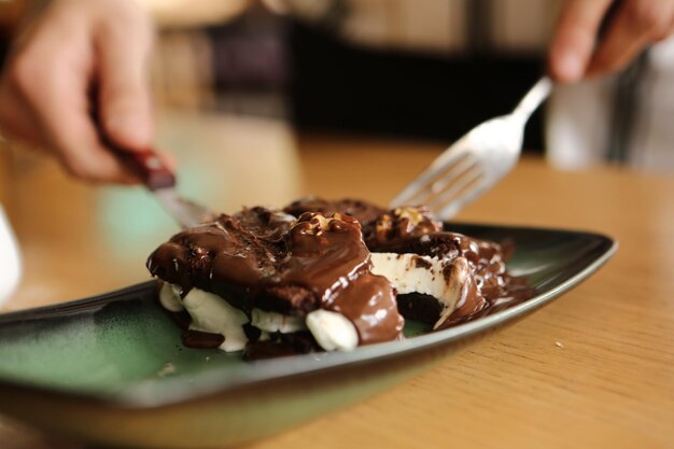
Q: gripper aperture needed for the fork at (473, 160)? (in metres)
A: approximately 0.023 metres
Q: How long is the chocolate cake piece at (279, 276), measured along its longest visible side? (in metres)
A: approximately 0.073 metres
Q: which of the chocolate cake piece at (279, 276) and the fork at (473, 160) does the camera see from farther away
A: the fork
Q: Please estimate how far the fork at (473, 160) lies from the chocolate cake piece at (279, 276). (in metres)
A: approximately 0.169 metres
